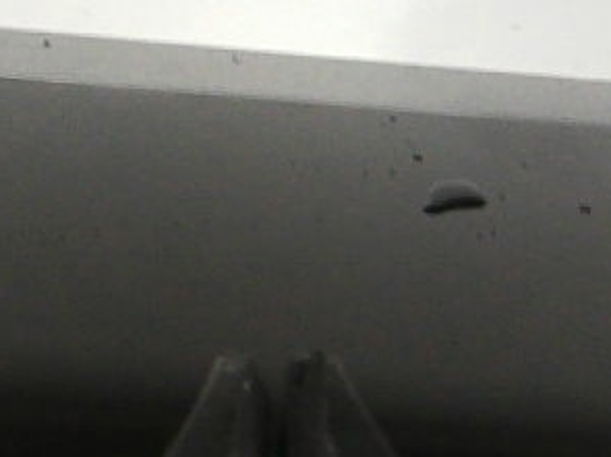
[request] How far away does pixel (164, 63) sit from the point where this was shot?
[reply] 520 millimeters
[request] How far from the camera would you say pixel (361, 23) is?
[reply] 556 millimeters
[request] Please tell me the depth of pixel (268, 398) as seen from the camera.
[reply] 110 millimeters
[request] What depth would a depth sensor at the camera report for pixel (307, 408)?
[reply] 100 millimeters
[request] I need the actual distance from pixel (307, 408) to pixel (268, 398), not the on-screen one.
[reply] 11 millimeters
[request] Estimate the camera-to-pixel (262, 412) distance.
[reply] 100 millimeters
